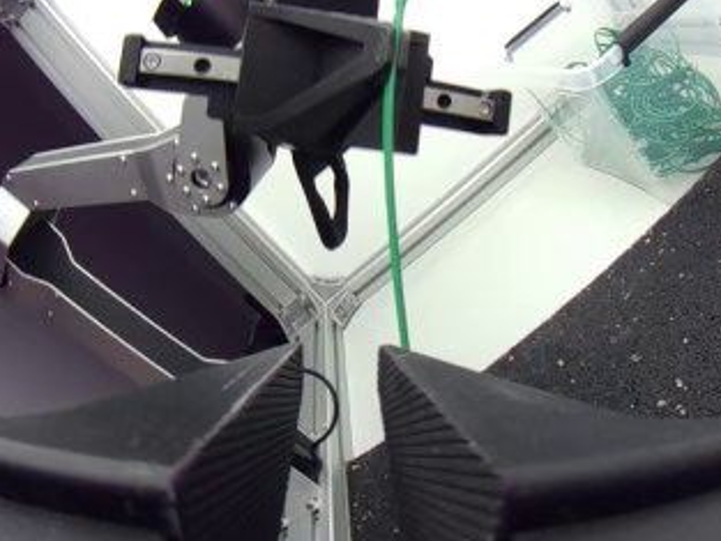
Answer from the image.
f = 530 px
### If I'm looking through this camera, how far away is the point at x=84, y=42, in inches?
The point at x=84, y=42 sits about 26.3 inches away.

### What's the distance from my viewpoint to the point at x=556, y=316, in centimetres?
Its depth is about 45.8 centimetres.

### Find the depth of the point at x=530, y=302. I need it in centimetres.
Maybe 52.2 centimetres.

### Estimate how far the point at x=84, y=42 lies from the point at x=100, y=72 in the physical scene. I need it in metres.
Somewhere around 0.063 metres.

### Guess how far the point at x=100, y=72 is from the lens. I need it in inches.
The camera is 26.6 inches from the point at x=100, y=72.

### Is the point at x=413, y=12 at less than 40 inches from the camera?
Yes

